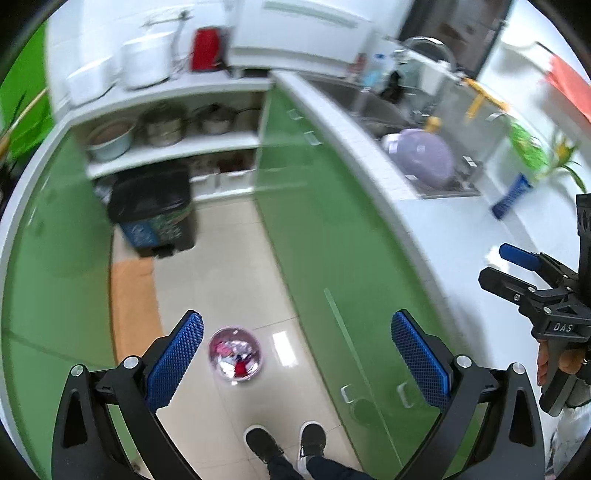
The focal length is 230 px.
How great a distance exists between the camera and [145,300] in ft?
3.03

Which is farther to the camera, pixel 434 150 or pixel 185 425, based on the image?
pixel 185 425

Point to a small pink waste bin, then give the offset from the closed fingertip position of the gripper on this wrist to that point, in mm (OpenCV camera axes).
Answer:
(235,357), offset (-266, 424, 739)

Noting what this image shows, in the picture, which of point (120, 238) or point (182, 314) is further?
point (120, 238)

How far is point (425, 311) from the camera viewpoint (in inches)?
13.56

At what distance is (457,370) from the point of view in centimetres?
5.9

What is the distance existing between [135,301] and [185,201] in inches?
22.59

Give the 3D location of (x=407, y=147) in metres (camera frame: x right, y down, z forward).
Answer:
(0.284, -0.267, 0.494)

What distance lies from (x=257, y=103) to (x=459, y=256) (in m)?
1.25

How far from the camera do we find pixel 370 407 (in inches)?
22.46

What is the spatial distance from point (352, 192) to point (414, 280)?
234 mm

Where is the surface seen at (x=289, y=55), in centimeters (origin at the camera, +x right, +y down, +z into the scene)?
(-3.7, -79.4, 67.1)

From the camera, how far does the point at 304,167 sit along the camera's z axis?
2.216ft

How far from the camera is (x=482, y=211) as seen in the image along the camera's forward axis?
49.9 cm

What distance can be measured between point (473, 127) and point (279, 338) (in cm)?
121.2

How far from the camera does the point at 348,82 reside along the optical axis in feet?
2.79

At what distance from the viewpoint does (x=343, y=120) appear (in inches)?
20.74

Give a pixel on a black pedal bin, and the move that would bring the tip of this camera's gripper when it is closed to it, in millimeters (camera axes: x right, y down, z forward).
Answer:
(151, 211), offset (-599, -196, 652)

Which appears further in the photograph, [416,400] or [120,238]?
[120,238]
